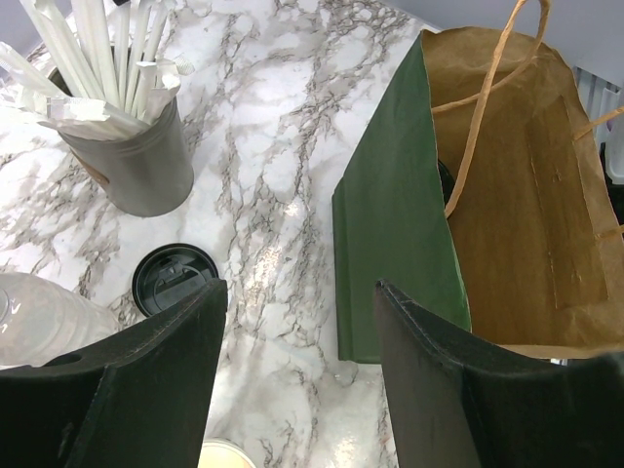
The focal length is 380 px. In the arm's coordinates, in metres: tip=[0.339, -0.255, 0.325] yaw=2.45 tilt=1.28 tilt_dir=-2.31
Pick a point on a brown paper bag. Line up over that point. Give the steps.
Brown paper bag: at (533, 223)
Going straight down, the gripper lands at: (265, 359)
Offset right in the image ≈ 0.193 m
Offset up in the image ≈ 0.085 m
Image right, in the arm's axes = (cos(yaw), sin(yaw)) = (cos(2.45), sin(2.45)) = (-0.770, 0.638)
Image up, in the arm's axes = (-sin(yaw), cos(yaw)) = (-0.638, -0.770)
Move = offset right × image right + offset up × image up = 0.193 × (-0.770, 0.638) + 0.085 × (-0.638, -0.770) = (-0.203, 0.058) m
Goal = tip + move = (0.339, -0.255) + (-0.203, 0.058) = (0.136, -0.197) m
Distance to move = √((-0.203)² + 0.058²) = 0.211 m
Lined up before moving (within 0.02 m)? 0.211 ≥ 0.02, so no
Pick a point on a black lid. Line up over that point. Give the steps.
Black lid: at (176, 270)
Going straight down, the gripper lands at: (265, 359)
Offset right in the image ≈ -0.106 m
Offset up in the image ≈ 0.095 m
Image right, in the arm's axes = (cos(yaw), sin(yaw)) = (cos(2.45), sin(2.45)) = (-0.770, 0.638)
Image up, in the arm's axes = (-sin(yaw), cos(yaw)) = (-0.638, -0.770)
Move = offset right × image right + offset up × image up = -0.106 × (-0.770, 0.638) + 0.095 × (-0.638, -0.770) = (0.021, -0.141) m
Goal = tip + move = (0.339, -0.255) + (0.021, -0.141) = (0.360, -0.396) m
Distance to move = √(0.021² + (-0.141)²) = 0.143 m
Lined up before moving (within 0.02 m)? 0.143 ≥ 0.02, so no
